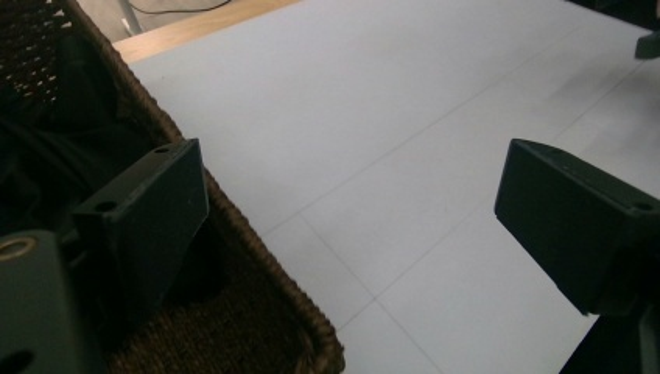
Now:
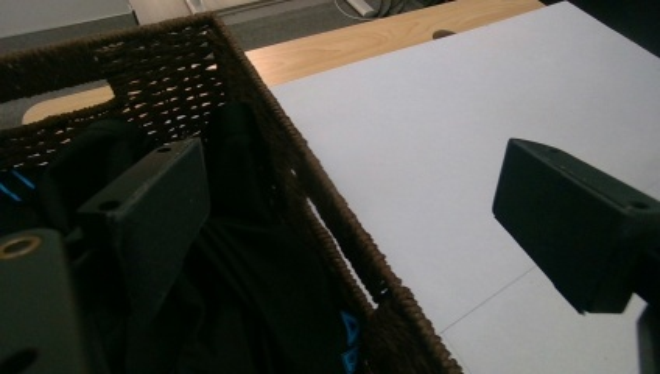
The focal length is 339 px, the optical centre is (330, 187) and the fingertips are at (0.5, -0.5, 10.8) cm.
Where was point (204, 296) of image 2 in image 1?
[45, 189]
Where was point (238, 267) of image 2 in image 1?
[75, 161]
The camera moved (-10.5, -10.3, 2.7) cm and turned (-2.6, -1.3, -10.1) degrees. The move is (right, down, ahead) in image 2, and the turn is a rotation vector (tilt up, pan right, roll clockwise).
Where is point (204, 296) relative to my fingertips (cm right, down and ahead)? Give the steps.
Match in image 1: (45, 189)
Lens distortion: small
Corrected for the turn = (45, 189) rotated by (2.6, 1.3, 10.1) degrees = (62, 125)
Disparity in y = 125 - 296 = -171 px
Pixels from centre = 125 - 187 = -62 px
Depth = (focal length * move down - pixels from centre * move ahead) / disparity = (339 * (-10.3) - (-62) * 2.7) / (-171) = (-3491.7 - (-167.4)) / (-171) = -3324.3 / (-171) = 19.4 cm
Right of the camera = (x - centre x) * depth / focal length = (204 - 330) * 19.4 / 339 = -7.2 cm
Down from the camera = (y - centre y) * depth / focal length = (296 - 187) * 19.4 / 339 = 6.2 cm
Offset = (right, down, depth) - fingertips = (-7.2, 6.2, 19.4) - (0.5, -0.5, 10.8) = (-7.7, 6.7, 8.6) cm
Would closing now pinch that exact spot? no
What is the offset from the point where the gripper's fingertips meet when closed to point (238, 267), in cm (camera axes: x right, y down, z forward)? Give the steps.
Match in image 1: (75, 161)
Lens distortion: small
Corrected for the turn = (75, 161) rotated by (2.6, 1.3, 10.1) degrees = (95, 103)
Disparity in y = 103 - 267 = -164 px
Pixels from centre = 103 - 187 = -84 px
Depth = (focal length * move down - pixels from centre * move ahead) / disparity = (339 * (-10.3) - (-84) * 2.7) / (-164) = (-3491.7 - (-226.8)) / (-164) = -3264.9 / (-164) = 19.9 cm
Right of the camera = (x - centre x) * depth / focal length = (238 - 330) * 19.9 / 339 = -5.4 cm
Down from the camera = (y - centre y) * depth / focal length = (267 - 187) * 19.9 / 339 = 4.7 cm
Offset = (right, down, depth) - fingertips = (-5.4, 4.7, 19.9) - (0.5, -0.5, 10.8) = (-5.9, 5.2, 9.1) cm
Would closing now pinch that exact spot? no
